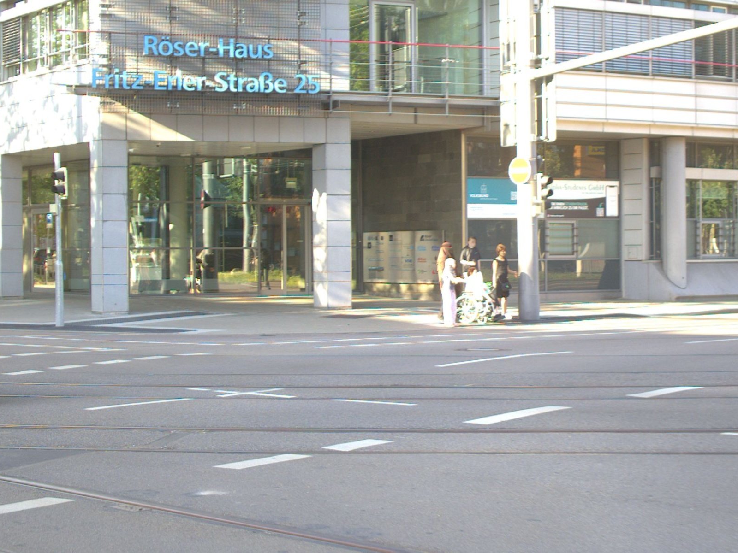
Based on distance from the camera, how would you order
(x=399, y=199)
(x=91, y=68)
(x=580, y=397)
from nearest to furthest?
(x=580, y=397) < (x=91, y=68) < (x=399, y=199)

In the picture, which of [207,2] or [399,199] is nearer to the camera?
[207,2]

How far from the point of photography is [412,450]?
11.3 m

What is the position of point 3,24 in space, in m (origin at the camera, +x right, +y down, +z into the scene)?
(-9.45, -6.50, 40.86)

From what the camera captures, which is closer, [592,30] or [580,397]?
[580,397]

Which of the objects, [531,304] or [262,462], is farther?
[531,304]

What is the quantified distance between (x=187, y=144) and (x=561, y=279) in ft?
34.3

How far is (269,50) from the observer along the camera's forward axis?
36421 millimetres

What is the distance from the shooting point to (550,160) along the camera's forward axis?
35.1 m

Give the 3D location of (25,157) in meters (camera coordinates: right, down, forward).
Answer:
(-8.80, -3.04, 40.45)

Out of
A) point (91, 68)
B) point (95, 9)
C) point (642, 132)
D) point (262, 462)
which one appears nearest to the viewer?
point (262, 462)

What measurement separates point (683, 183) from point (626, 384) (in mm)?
25168

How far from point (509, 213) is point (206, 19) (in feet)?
31.0

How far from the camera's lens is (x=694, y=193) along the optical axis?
41064 mm

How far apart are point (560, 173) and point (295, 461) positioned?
31141mm

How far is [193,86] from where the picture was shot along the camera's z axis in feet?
113

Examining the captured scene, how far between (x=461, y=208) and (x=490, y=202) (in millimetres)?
784

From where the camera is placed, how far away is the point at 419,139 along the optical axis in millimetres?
41779

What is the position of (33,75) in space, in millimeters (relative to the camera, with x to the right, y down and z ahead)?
(-8485, -5055, 39895)

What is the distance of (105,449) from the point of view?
11.3 metres

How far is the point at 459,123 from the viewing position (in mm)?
38846

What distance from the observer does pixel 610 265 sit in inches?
1644

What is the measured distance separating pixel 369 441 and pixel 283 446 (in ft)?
2.49
